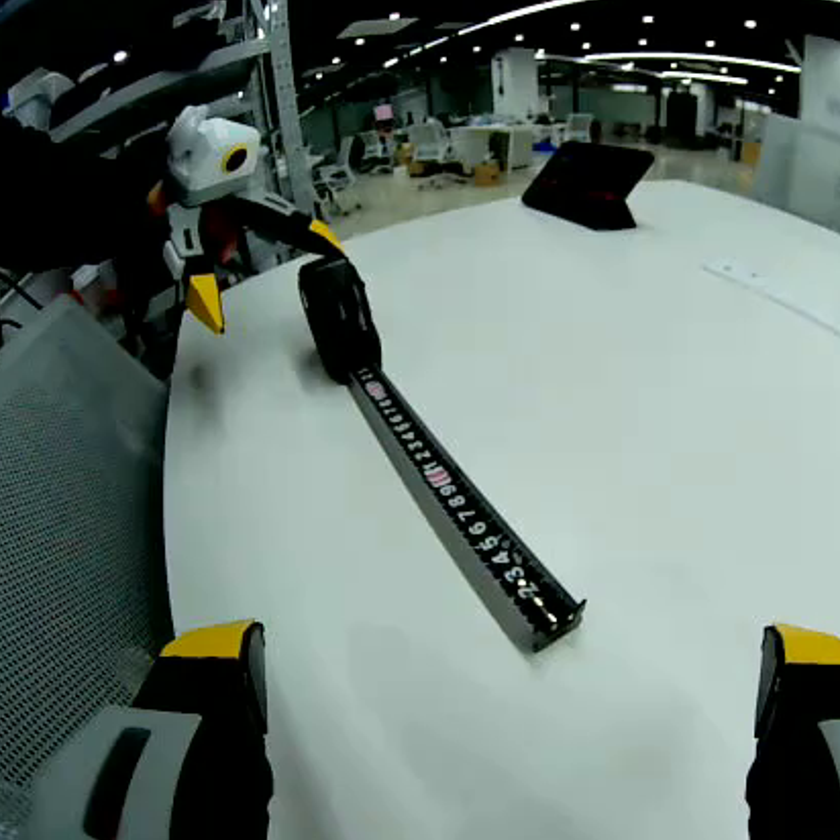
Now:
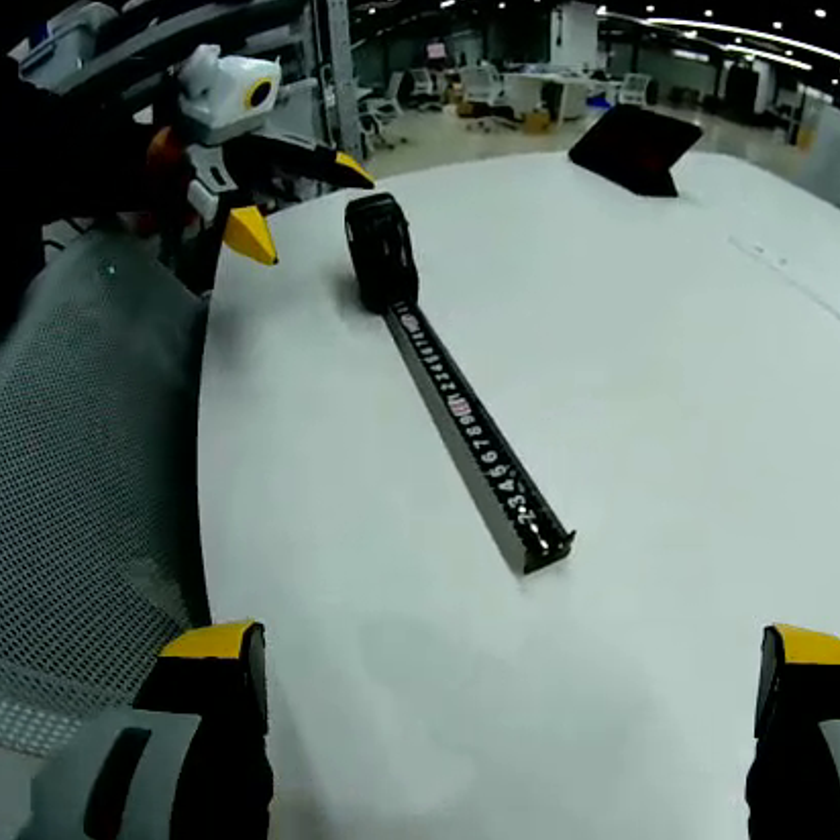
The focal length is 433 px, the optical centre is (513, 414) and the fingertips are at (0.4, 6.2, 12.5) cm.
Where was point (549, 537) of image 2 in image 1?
[556, 610]
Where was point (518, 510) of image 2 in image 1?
[518, 584]
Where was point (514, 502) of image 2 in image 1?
[512, 575]
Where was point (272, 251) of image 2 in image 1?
[220, 321]
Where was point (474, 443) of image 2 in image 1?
[458, 515]
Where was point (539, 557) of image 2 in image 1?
[548, 633]
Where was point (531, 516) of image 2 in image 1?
[532, 589]
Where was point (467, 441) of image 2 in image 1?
[451, 513]
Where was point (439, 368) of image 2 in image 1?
[411, 436]
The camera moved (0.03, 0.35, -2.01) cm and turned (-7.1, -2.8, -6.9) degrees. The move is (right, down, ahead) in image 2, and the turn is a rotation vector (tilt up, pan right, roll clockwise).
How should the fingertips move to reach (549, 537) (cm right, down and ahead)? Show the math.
In image 1: (556, 610)
Lens distortion: too large to triangulate
Estimated depth ≈ 19.3 cm
Right of the camera ≈ 1.6 cm
Down from the camera ≈ 5.7 cm
Offset = (right, down, depth) - fingertips = (1.6, 5.7, 19.3) - (0.4, 6.2, 12.5) = (1.2, -0.5, 6.8) cm
Between the fingers? no
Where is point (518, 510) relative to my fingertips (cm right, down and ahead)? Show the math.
In image 1: (518, 584)
Lens distortion: too large to triangulate
Estimated depth ≈ 20.3 cm
Right of the camera = (x - centre x) * depth / focal length = (518 - 513) * 20.3 / 433 = 0.2 cm
Down from the camera = (y - centre y) * depth / focal length = (510 - 414) * 20.3 / 433 = 4.5 cm
Offset = (right, down, depth) - fingertips = (0.2, 4.5, 20.3) - (0.4, 6.2, 12.5) = (-0.2, -1.7, 7.8) cm
Between the fingers? no
